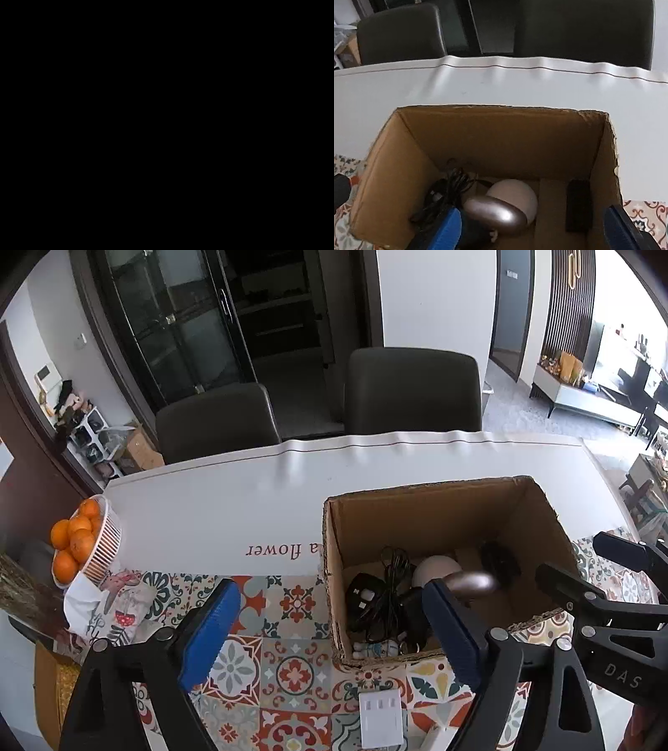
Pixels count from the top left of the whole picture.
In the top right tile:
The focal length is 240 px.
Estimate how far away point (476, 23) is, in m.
2.020
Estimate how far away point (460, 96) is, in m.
0.461
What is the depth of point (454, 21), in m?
1.480
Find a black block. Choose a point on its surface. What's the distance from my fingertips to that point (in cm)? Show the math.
Where the fingertips would meet: pixel (534, 211), depth ≈ 12.9 cm
Black block: pixel (578, 204), depth ≈ 29.6 cm
Forward = object depth − fingertip depth = 29.6 − 12.9 = 16.7 cm
Right of the fingertips ≈ 5.8 cm
Down from the fingertips ≈ 3.9 cm
Straight-line distance = √(forward² + right² + down²) = √(16.7² + 5.8² + 3.9²) = 18.1 cm
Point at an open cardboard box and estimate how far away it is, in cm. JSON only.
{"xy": [405, 166], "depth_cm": 27.0}
